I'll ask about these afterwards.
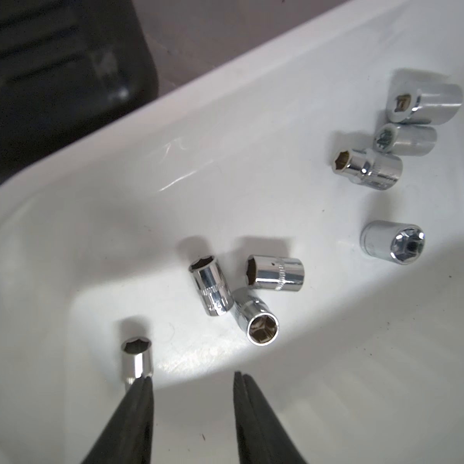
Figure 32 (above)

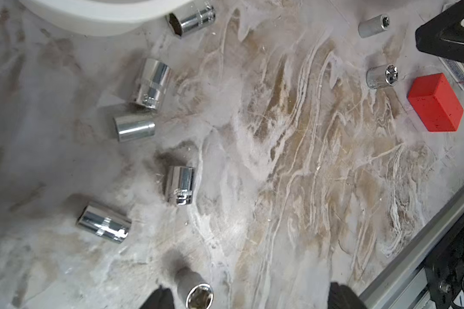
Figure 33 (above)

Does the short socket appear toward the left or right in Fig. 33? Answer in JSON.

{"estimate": "left"}

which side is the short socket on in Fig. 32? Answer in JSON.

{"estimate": "right"}

